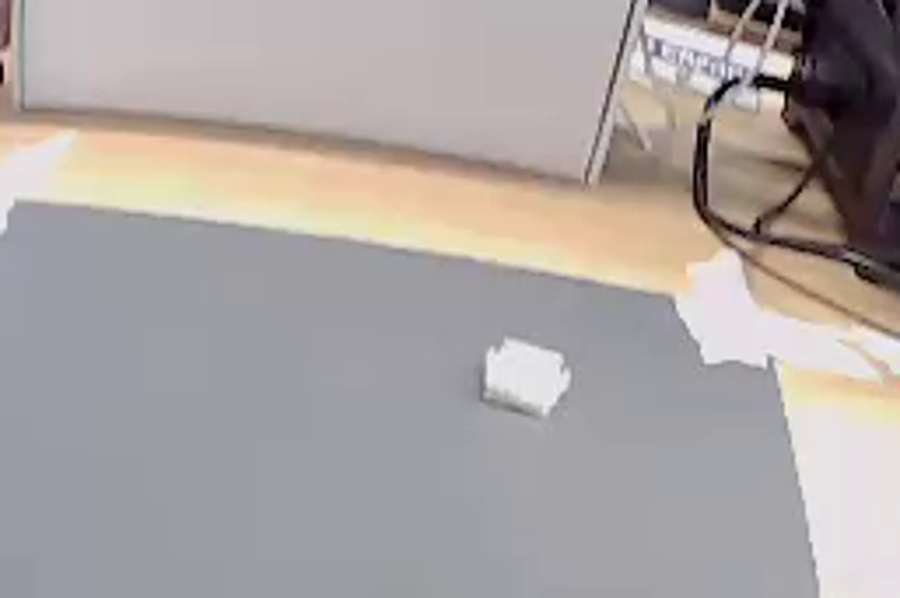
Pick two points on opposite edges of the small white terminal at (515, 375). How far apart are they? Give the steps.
True size ≈ 3.3 cm
Endpoints: (481, 367), (569, 389)
Apparent size = √((569 - 481)² + (389 - 367)²) = 91 px
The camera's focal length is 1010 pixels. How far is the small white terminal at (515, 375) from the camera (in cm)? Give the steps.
Distance from the camera = focal length · true size / apparent size = 1010 · 3.3 / 91 = 36.6 cm
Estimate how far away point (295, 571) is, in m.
0.291
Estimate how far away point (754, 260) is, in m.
0.476
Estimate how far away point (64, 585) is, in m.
0.269
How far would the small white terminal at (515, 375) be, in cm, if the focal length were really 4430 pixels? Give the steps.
Distance from the camera = focal length · true size / apparent size = 4430 · 3.3 / 91 = 160.6 cm
